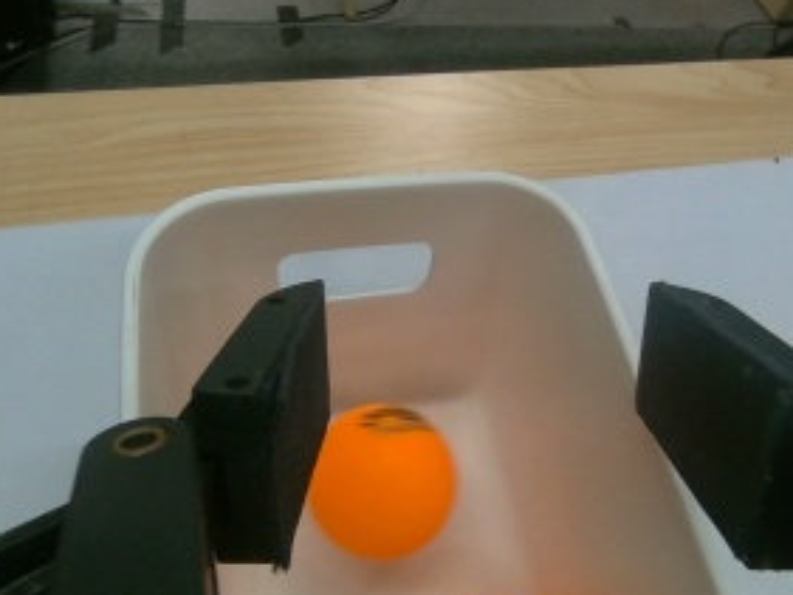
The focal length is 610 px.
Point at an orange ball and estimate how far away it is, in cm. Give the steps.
Position in the image: (385, 483)
Edge pixels: (360, 555), (408, 410)
Apparent span = √((408 - 360)² + (555 - 410)²) = 153 px
Actual span ≈ 4.1 cm
Distance from the camera = focal length × actual span / apparent span = 610 × 4.1 / 153 = 16.3 cm
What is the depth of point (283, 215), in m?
0.141
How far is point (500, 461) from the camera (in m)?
0.202
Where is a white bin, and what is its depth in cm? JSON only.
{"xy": [495, 345], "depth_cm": 19.1}
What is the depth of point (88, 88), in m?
1.282
